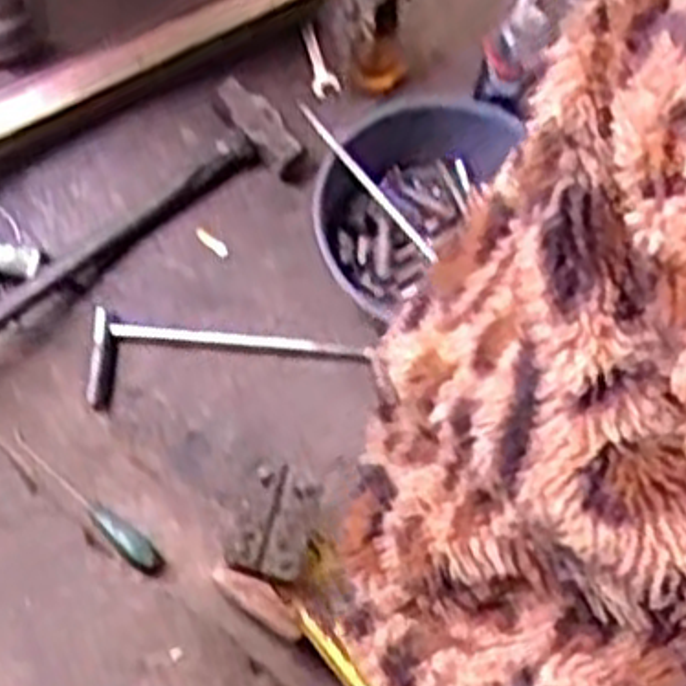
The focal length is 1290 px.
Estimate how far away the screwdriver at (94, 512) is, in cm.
157.5
